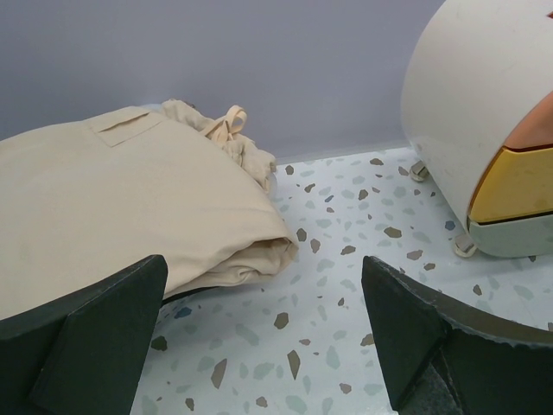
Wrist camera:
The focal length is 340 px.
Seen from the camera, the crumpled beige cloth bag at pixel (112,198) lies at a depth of 285 mm.
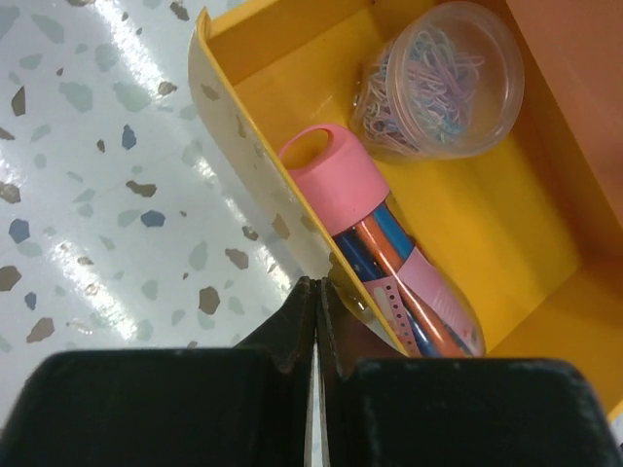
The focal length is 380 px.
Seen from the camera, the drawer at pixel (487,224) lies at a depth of 284 mm.
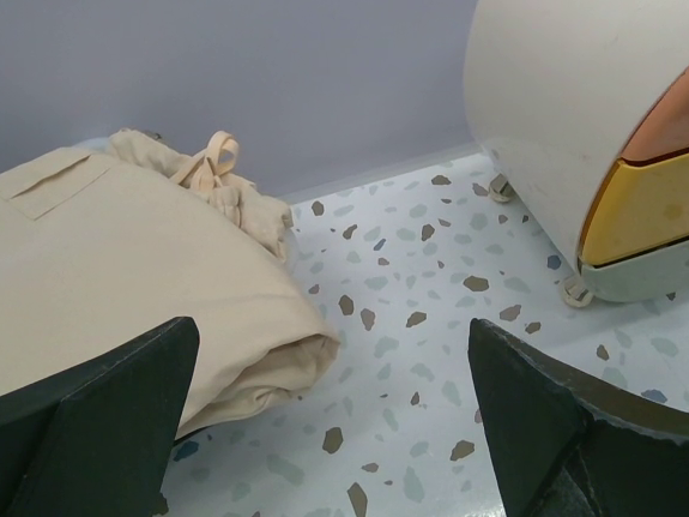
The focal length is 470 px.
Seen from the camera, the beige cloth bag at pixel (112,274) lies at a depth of 275 mm.
